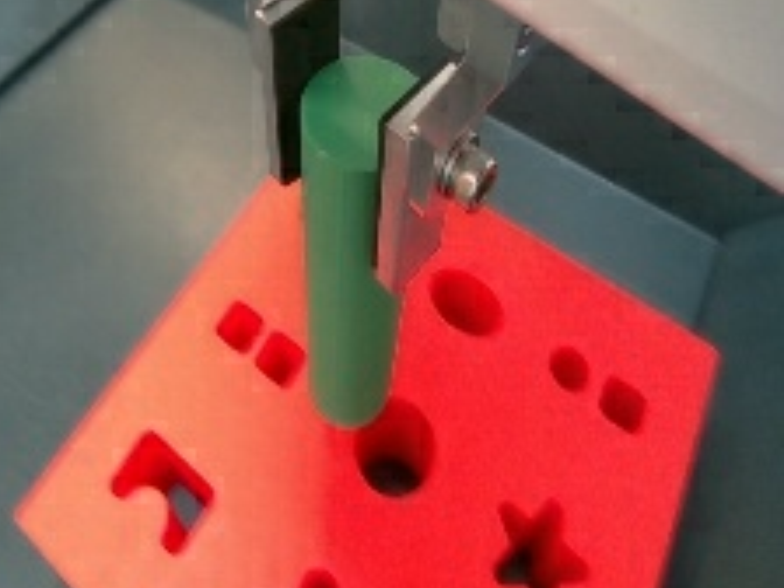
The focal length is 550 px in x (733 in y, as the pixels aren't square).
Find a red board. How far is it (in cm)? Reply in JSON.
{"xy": [481, 565], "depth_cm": 21.8}
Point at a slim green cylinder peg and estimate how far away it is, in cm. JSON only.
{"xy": [351, 323], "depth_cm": 16.8}
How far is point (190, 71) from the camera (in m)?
0.44
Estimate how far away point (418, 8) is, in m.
0.39
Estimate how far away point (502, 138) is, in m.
0.39
